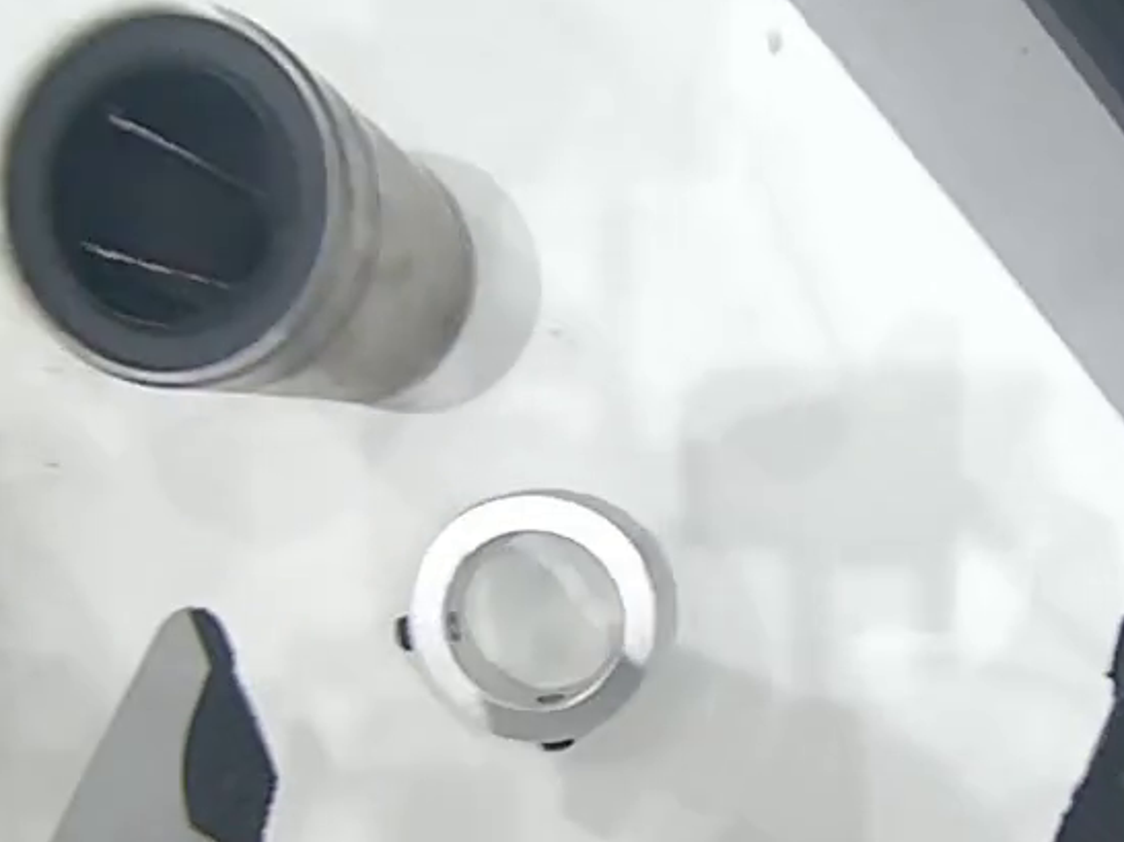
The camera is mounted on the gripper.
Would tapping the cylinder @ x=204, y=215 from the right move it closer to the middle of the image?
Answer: no
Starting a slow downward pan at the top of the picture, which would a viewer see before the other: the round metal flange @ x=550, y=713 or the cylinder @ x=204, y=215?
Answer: the cylinder
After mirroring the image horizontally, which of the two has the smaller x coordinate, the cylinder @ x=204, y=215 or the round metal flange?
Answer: the round metal flange
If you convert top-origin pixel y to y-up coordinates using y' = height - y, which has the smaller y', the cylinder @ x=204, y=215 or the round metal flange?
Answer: the round metal flange
